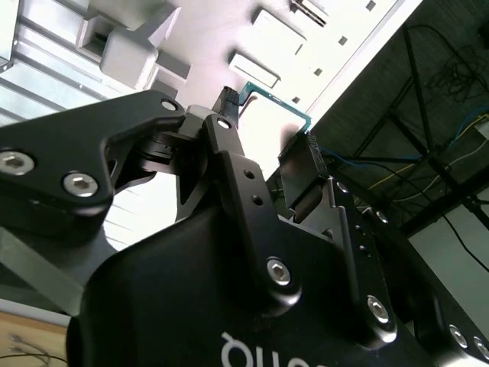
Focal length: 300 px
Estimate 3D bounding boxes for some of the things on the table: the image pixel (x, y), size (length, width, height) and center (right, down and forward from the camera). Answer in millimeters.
gray metal bracket: [133, 58]; [95, 67, 146]; [-104, -109, 253] mm
white rectangular block: [271, 31]; [53, 25, 17]; [32, -152, 307] mm

